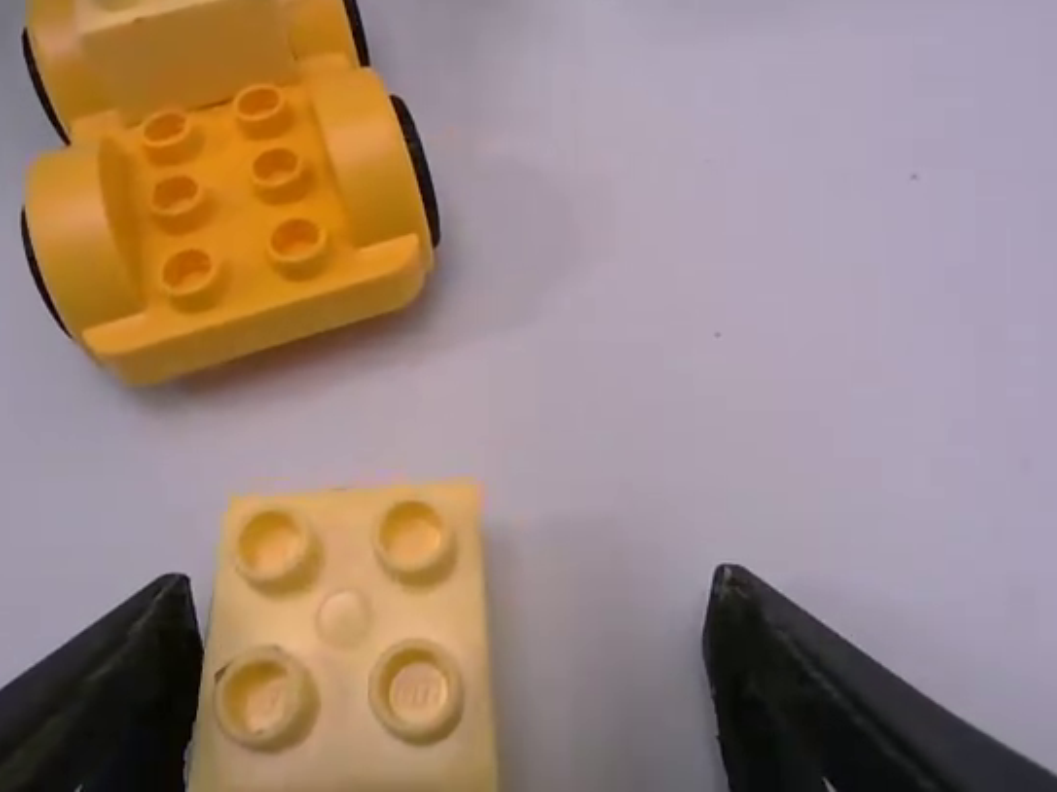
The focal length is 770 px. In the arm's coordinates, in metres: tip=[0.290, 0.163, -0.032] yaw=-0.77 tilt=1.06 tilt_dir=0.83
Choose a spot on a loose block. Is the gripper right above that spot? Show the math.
Loose block: pixel (343, 617)
Where the gripper would land: (453, 613)
Offset right in the image ~ -0.011 m
Offset up in the image ~ -0.003 m
Image right, in the arm's axes = (cos(yaw), sin(yaw)) = (cos(-0.77), sin(-0.77)) = (0.718, -0.696)
Image up, in the arm's axes = (-sin(yaw), cos(yaw)) = (0.696, 0.718)
Move = offset right * image right + offset up * image up = -0.011 * (0.718, -0.696) + (-0.003) * (0.696, 0.718) = (-0.010, 0.006) m
New position = tip + move = (0.290, 0.163) + (-0.010, 0.006) = (0.280, 0.169) m
Distance to move = sqrt((-0.010)**2 + 0.006**2) = 0.012 m
Lined up (within 0.02 m)? 0.012 < 0.02, so yes
